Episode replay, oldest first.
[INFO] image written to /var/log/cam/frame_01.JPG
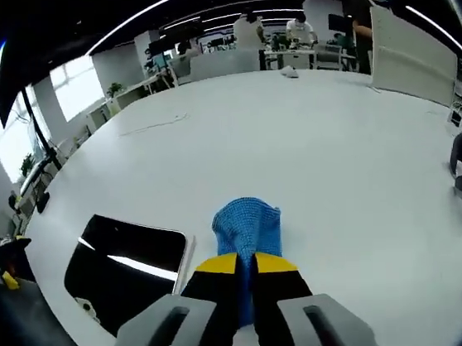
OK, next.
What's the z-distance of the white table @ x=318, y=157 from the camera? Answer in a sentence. The white table @ x=318, y=157 sits about 9.7in away.
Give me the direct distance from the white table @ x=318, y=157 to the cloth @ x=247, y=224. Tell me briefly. roughly 7.6in
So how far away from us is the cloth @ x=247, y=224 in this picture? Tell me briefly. Close to 4.5in.
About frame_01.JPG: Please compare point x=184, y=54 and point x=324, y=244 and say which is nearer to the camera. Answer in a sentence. The closer one is point x=324, y=244.
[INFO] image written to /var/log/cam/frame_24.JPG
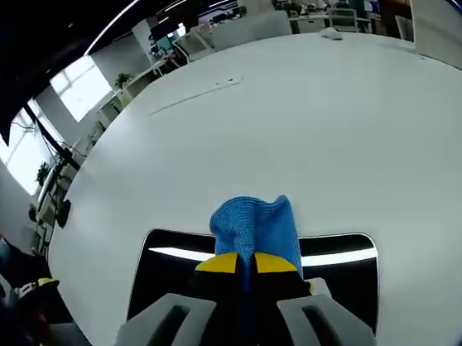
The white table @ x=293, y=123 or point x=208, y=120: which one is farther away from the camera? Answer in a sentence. Point x=208, y=120 is the more distant one.
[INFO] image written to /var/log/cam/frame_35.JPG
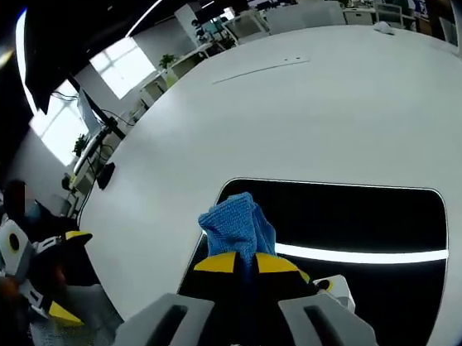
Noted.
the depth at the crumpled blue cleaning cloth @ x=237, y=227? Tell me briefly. Estimated at 4.4in.
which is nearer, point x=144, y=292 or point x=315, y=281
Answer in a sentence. It looks like point x=315, y=281 is nearer.
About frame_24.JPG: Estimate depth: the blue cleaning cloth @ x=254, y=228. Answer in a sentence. Its depth is about 4.5in.
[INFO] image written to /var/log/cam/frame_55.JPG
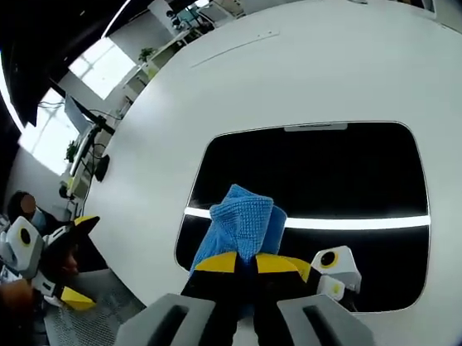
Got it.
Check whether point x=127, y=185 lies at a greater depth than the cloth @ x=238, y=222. Yes
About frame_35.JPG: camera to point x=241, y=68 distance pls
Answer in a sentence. Point x=241, y=68 sits about 18.9in away.
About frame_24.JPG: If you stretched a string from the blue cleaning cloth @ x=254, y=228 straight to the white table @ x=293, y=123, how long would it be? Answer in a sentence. I get 6.3in.
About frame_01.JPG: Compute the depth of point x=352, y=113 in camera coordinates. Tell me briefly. Roughly 13.2in.
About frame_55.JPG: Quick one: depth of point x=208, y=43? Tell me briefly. Somewhere near 24.4in.
